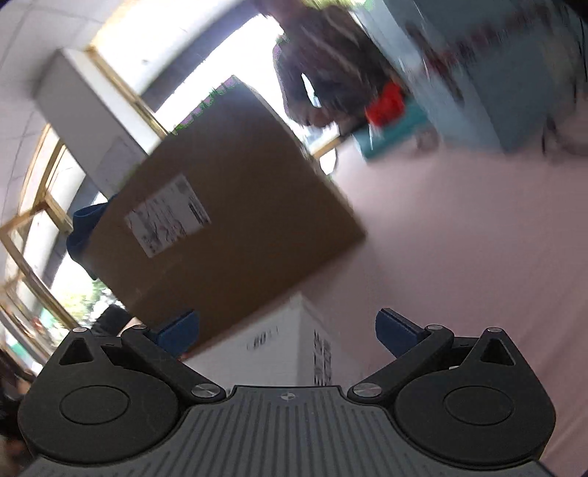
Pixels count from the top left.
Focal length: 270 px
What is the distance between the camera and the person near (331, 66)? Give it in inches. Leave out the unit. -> 33.8
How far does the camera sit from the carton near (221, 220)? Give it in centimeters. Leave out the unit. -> 37.5
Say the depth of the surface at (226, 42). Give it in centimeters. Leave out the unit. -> 281.6
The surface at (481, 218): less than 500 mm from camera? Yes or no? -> yes
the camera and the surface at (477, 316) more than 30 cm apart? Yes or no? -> no
